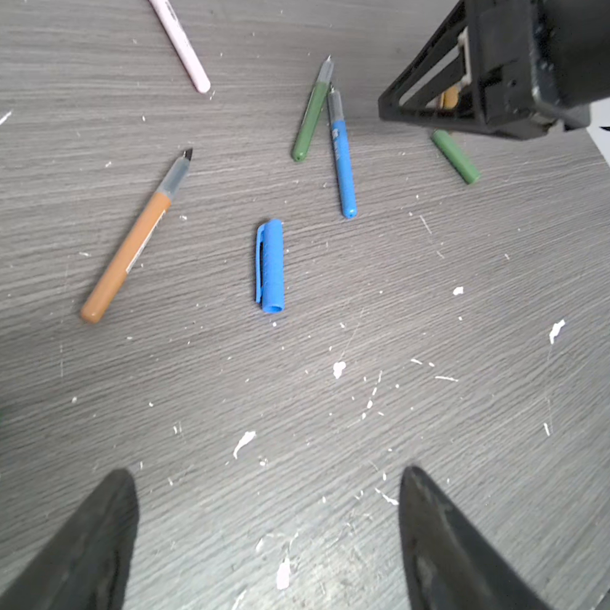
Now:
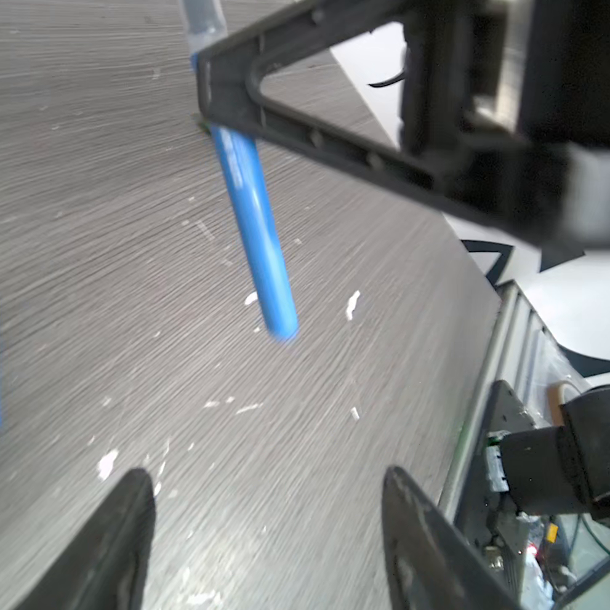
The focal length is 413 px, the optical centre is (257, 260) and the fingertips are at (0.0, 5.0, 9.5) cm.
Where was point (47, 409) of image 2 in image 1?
[306, 314]
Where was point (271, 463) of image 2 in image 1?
[460, 431]
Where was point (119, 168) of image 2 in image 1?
[367, 161]
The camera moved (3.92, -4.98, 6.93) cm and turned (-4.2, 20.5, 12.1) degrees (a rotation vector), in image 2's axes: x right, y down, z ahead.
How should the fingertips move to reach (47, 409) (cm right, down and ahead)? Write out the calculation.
Same point in image 1: (306, 314)
Lens distortion: small
Without the rotation = (306, 314) rotated by (4.2, -20.5, -12.1) degrees = (165, 288)
Disparity in y = 288 - 409 = -121 px
Pixels from centre = 288 - 260 = 28 px
Depth = (focal length * move down - pixels from centre * move ahead) / disparity = (413 * (-4.98) - 28 * 6.93) / (-121) = (-2056.74 - 194.04) / (-121) = -2250.78 / (-121) = 18.6 cm
Right of the camera ~ -9.5 cm
Down from the camera ~ 6.3 cm
Offset = (right, down, depth) - fingertips = (-9.5, 6.3, 18.6) - (0.0, 5.0, 9.5) = (-9.5, 1.3, 9.1) cm
If I closed now, would that point be between the fingertips? no
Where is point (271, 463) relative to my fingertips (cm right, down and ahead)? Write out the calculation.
Same point in image 1: (460, 431)
Lens distortion: small
Without the rotation = (460, 431) rotated by (4.2, -20.5, -12.1) degrees = (320, 355)
Disparity in y = 355 - 463 = -108 px
Pixels from centre = 355 - 260 = 95 px
Depth = (focal length * move down - pixels from centre * move ahead) / disparity = (413 * (-4.98) - 95 * 6.93) / (-108) = (-2056.74 - 658.35) / (-108) = -2715.09 / (-108) = 25.1 cm
Right of the camera ~ 0.8 cm
Down from the camera ~ 11.6 cm
Offset = (right, down, depth) - fingertips = (0.8, 11.6, 25.1) - (0.0, 5.0, 9.5) = (0.8, 6.6, 15.6) cm
If I closed now, would that point be between the fingertips? no
